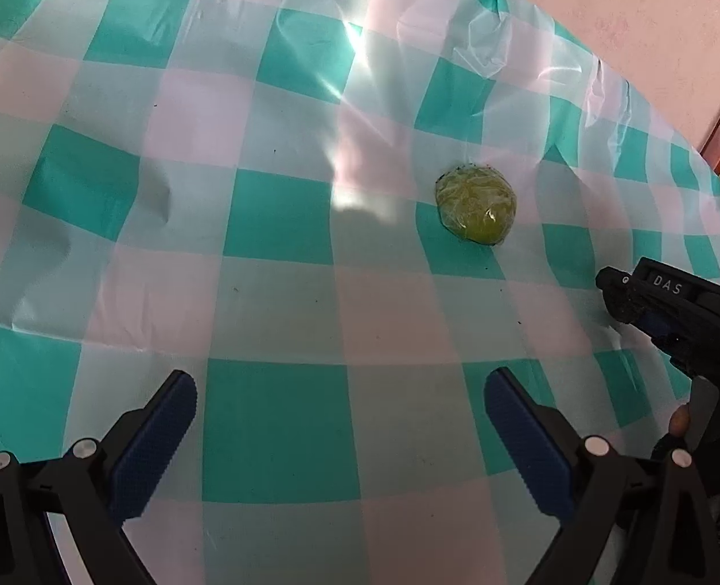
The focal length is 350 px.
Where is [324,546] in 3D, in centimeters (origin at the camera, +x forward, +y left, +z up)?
(9.9, 1.1, -8.8)

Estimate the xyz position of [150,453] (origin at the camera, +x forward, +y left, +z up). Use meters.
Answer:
(0.072, 0.053, -0.042)

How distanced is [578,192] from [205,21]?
0.31 m

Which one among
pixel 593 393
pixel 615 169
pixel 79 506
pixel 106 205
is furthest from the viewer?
pixel 615 169

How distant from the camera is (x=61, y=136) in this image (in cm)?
11.0

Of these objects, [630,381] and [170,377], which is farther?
[630,381]

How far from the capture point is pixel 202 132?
16.9 cm

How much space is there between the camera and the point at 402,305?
6.94 inches

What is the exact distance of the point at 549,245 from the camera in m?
0.25

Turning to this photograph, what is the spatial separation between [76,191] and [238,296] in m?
0.09

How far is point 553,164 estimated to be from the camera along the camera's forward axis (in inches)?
9.91

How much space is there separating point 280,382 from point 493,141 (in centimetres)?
22.6

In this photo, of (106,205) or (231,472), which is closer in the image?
(231,472)

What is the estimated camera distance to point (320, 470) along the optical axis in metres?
0.12

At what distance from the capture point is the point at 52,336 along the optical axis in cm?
10.7

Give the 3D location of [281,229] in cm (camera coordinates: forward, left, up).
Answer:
(18.2, 4.1, 3.3)

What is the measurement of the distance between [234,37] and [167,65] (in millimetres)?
44

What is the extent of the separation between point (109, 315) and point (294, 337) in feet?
0.27

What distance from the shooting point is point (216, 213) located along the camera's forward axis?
6.83 inches

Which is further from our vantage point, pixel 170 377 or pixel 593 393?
pixel 593 393

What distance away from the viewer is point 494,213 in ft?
0.68

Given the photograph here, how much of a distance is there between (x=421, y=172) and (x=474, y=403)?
0.506 feet

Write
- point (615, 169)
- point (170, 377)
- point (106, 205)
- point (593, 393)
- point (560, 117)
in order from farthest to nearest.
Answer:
point (615, 169)
point (560, 117)
point (593, 393)
point (106, 205)
point (170, 377)
